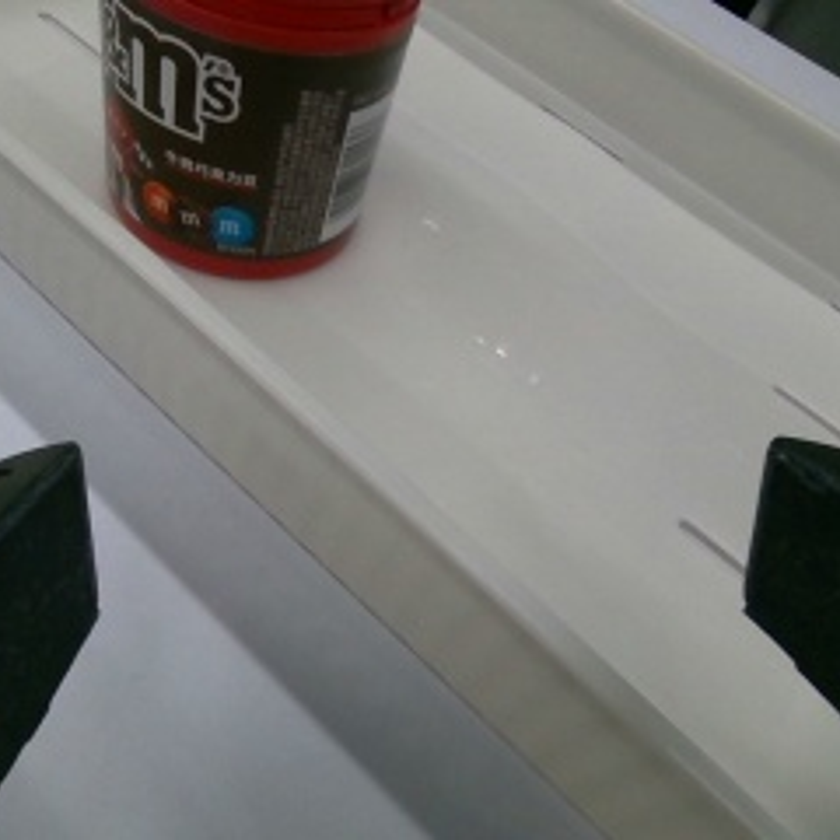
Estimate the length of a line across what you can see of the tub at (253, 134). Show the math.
True size: about 5.9 cm
Opposite edges: (106, 140), (376, 140)
Size in pixels = 376 - 106 = 270 px
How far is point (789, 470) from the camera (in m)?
0.086
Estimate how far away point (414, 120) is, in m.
0.242
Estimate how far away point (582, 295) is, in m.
0.211
